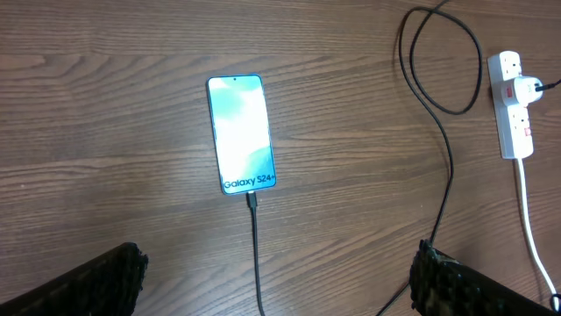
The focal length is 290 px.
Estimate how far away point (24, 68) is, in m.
0.317
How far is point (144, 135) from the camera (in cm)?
35.3
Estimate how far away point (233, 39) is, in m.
0.395
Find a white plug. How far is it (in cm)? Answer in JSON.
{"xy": [513, 87], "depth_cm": 50.8}
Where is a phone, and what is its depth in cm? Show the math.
Pixel: (237, 95)
Edges: (233, 76), (250, 190)
Size in pixels = √((250 - 233)² + (190 - 76)²) = 115 px
Real size ≈ 15.6 cm
Depth = focal length · real size / size in pixels = 290 · 15.6 / 115 = 39.3 cm
